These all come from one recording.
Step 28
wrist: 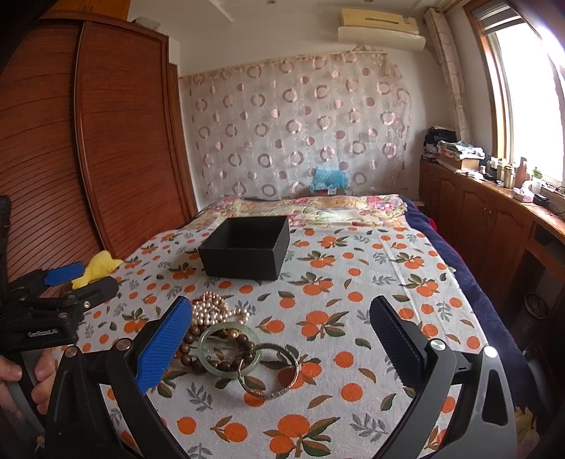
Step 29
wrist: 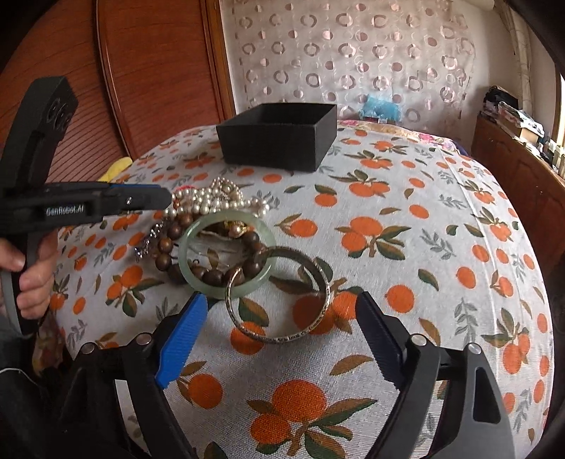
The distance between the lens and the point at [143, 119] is 29 inches.
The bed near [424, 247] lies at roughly 6 inches from the camera.
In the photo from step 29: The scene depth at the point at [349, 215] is 7 inches.
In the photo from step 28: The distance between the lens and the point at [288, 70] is 65 inches.
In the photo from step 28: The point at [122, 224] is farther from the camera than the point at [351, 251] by 20 inches.
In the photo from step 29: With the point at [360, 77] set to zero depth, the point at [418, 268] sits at -52 inches.
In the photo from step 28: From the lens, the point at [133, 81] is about 30 inches away.
